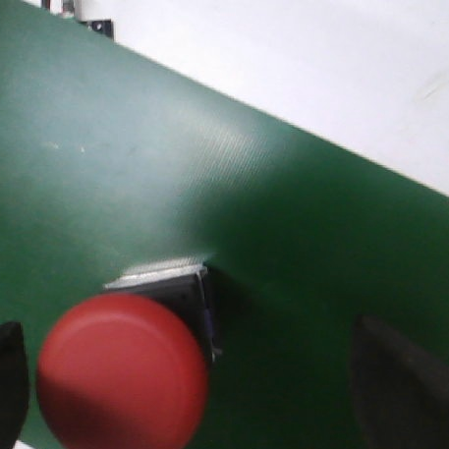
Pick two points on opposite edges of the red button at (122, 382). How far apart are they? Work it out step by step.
Real size ≈ 3.6 cm
Edges: (37, 382), (206, 382)
Size in the image = 206 - 37 = 169 px
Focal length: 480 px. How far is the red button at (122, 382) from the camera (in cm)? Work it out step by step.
Distance = focal length * real size / size in the image = 480 * 3.6 / 169 = 10.2 cm
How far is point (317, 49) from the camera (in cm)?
23.7
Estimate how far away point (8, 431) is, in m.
0.102
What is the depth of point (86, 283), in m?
0.180
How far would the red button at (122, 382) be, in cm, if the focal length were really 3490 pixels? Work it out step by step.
Distance = focal length * real size / size in the image = 3490 * 3.6 / 169 = 74.3 cm
